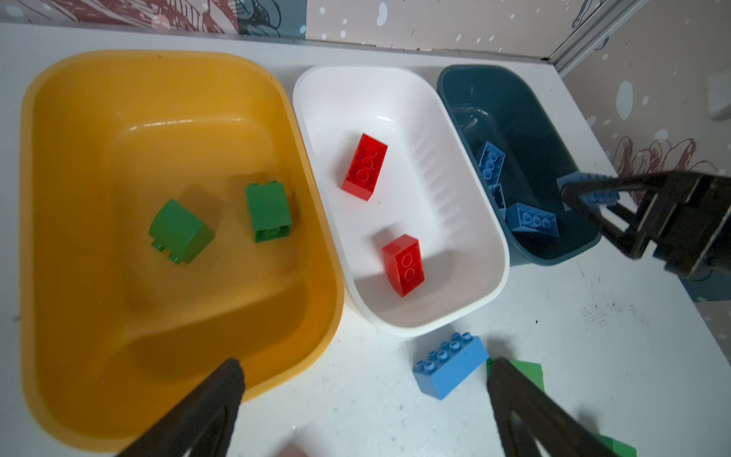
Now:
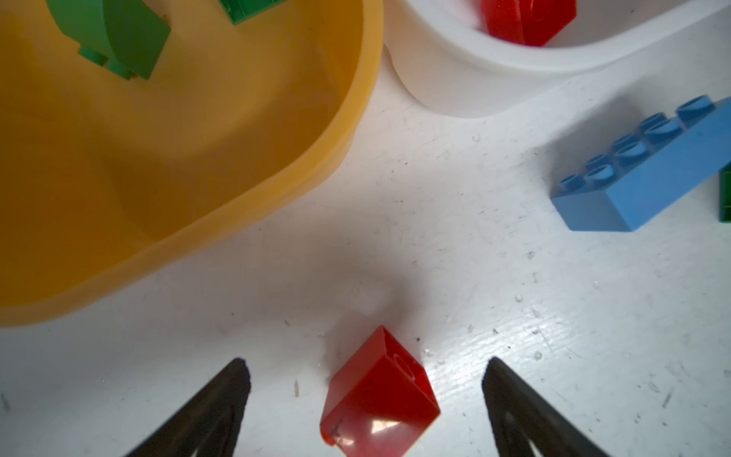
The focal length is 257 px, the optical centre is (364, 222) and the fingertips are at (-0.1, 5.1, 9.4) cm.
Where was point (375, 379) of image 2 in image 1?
out of view
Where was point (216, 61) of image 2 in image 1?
[237, 261]
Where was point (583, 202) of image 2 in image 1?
[424, 379]
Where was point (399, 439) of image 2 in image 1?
out of view
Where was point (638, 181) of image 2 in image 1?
[444, 372]
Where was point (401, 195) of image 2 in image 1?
[333, 361]
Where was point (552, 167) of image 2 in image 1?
[414, 353]
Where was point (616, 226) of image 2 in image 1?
[436, 396]
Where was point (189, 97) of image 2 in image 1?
[212, 279]
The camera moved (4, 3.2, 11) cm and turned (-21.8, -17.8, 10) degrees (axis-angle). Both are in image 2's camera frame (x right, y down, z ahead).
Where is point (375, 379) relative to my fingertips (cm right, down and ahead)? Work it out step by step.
In image 1: out of view, so can't triangulate
Depth ~ 10.3 cm
Right of the camera ~ 0.5 cm
Down from the camera ~ 5.9 cm
From the fingertips = (right, down, depth) - fingertips = (0.5, 5.9, 10.3) - (-0.1, 5.1, 9.4) = (0.6, 0.8, 0.9) cm
Between the fingers? maybe
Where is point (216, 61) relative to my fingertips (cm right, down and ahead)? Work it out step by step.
In image 1: (237, 261)
Lens distortion: small, but non-square pixels can throw off triangulation
Depth ~ 13.5 cm
Right of the camera ~ -7.8 cm
Down from the camera ~ -8.0 cm
From the fingertips = (right, down, depth) - fingertips = (-7.8, -8.0, 13.5) - (-0.1, 5.1, 9.4) = (-7.7, -13.1, 4.1) cm
Between the fingers? no
